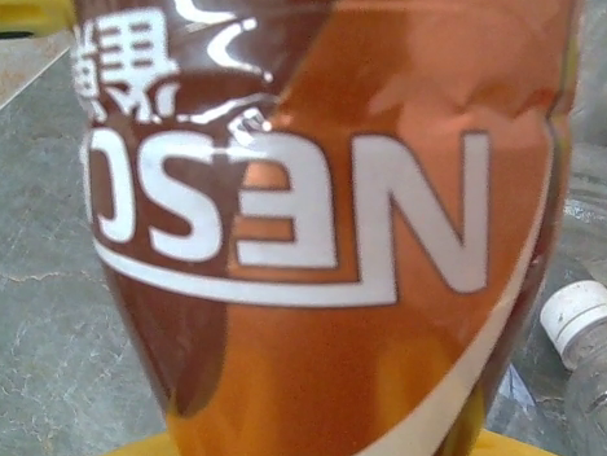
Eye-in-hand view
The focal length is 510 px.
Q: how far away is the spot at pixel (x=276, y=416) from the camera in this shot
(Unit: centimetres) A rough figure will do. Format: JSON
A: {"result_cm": 5}
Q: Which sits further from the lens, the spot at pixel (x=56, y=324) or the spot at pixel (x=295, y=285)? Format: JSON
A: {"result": "spot at pixel (x=56, y=324)"}
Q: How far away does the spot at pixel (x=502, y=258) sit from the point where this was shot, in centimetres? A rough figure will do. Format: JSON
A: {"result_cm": 5}
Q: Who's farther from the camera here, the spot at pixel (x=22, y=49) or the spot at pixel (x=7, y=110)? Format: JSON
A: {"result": "spot at pixel (x=22, y=49)"}
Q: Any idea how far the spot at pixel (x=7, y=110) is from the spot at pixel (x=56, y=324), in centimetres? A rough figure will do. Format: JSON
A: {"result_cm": 28}
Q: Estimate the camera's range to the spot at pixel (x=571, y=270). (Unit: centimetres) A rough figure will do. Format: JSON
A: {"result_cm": 22}
